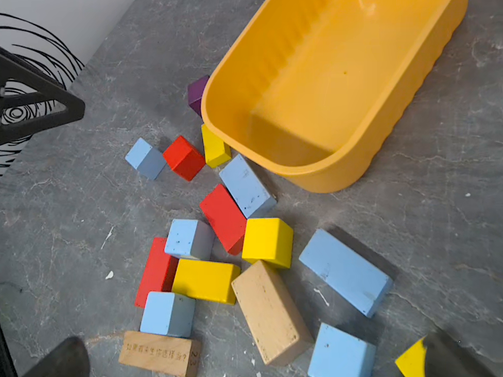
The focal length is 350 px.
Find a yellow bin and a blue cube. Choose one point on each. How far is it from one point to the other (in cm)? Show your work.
Yellow bin: at (318, 77), depth ≈ 34.8 cm
Blue cube: at (342, 360), depth ≈ 20.5 cm
Offset in the image plane ≈ 18.6 cm
Depth offset = 34.8 − 20.5 = 14.3 cm
Straight-line distance = √(offset in the image plane² + depth offset²) = √(18.6² + 14.3²) = 23.5 cm
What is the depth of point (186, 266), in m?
0.308
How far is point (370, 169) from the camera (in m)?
0.282
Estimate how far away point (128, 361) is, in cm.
29.2
